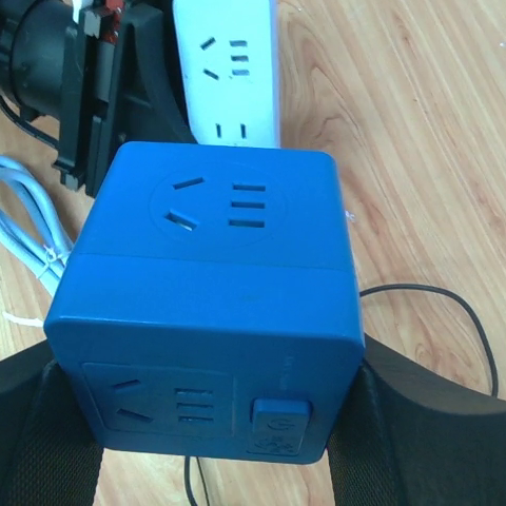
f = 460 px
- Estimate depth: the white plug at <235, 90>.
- ~0.198 m.
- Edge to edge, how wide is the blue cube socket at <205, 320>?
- ~0.057 m.
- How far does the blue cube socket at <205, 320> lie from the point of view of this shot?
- ~0.082 m.
